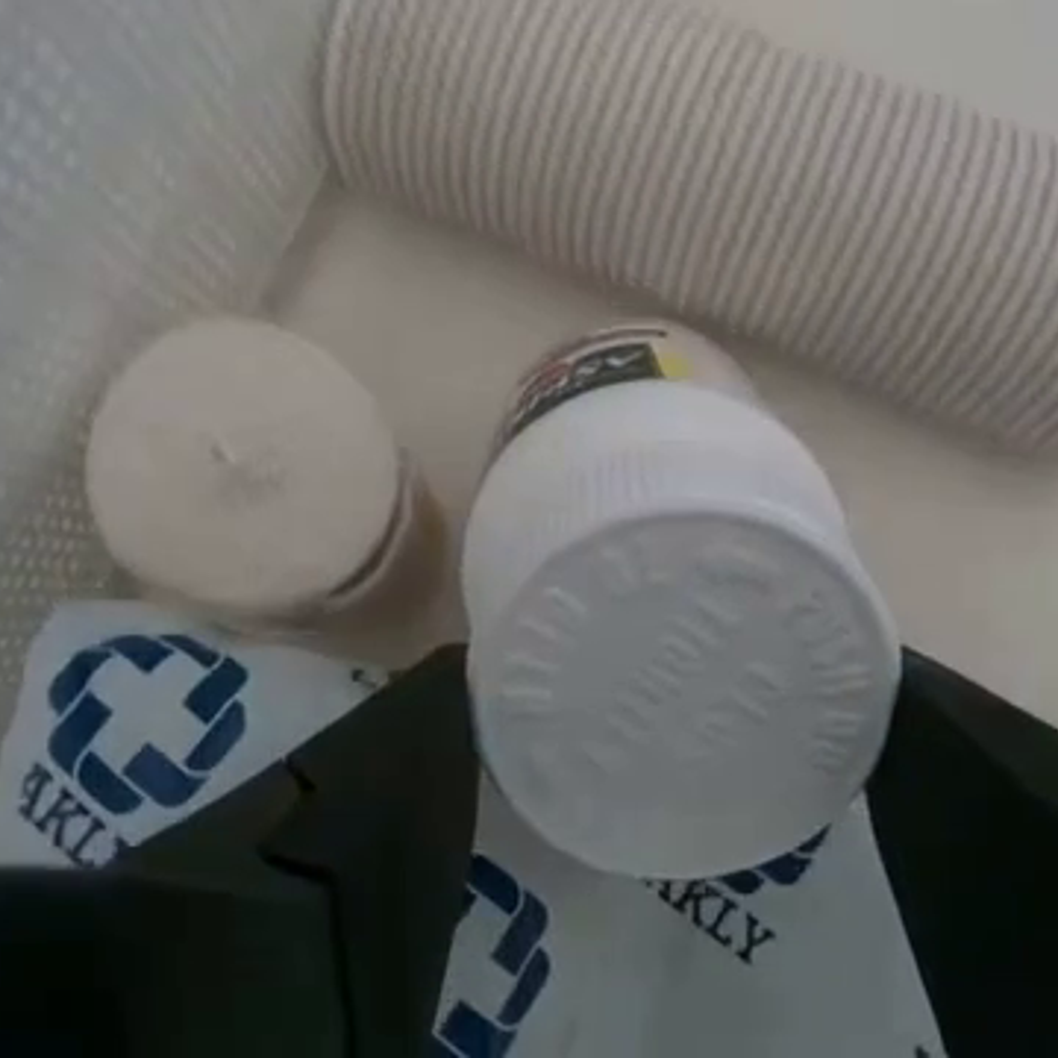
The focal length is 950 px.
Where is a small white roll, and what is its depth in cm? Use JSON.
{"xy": [239, 468], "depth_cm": 14.1}
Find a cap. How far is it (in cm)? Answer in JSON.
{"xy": [595, 839], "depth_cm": 9.6}
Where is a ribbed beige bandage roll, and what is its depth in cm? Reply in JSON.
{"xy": [803, 204], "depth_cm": 15.2}
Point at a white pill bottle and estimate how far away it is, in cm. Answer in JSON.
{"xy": [686, 662], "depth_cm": 9.0}
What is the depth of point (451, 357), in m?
0.189
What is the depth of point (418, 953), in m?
0.082
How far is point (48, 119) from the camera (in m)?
0.120
